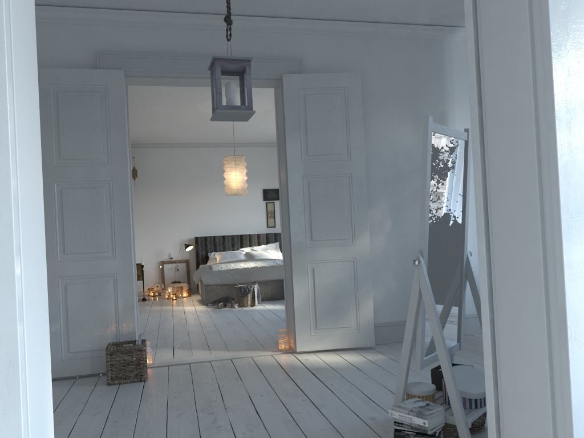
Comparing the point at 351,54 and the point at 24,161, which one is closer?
the point at 24,161

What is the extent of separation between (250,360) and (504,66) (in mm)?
3190

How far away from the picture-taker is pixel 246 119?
305 centimetres

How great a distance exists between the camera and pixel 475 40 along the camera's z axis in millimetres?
1633

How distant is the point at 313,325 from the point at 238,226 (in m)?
5.77

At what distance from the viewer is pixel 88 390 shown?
348 centimetres

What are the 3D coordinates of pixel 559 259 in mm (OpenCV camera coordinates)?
(692, 80, 1310)

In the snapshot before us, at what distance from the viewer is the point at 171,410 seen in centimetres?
299

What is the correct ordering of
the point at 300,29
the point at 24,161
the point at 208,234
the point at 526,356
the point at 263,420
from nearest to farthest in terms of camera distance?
the point at 24,161, the point at 526,356, the point at 263,420, the point at 300,29, the point at 208,234

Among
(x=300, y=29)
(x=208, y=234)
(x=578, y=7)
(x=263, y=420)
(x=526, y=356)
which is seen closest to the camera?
(x=578, y=7)

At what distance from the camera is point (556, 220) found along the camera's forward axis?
131cm

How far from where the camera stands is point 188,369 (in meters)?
3.90

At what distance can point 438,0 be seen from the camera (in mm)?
4048

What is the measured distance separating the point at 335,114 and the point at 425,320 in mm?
2405

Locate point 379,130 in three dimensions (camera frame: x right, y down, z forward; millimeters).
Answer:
(781, -875, 4514)

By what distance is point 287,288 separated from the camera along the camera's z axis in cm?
445

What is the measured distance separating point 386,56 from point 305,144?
1155 mm

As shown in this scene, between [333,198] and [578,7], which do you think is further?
[333,198]

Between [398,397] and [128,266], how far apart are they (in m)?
2.42

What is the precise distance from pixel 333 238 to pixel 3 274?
134 inches

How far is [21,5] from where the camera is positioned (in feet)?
3.81

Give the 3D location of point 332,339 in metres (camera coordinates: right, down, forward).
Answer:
(0.34, 0.93, 4.24)

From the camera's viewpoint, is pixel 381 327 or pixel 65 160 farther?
pixel 381 327
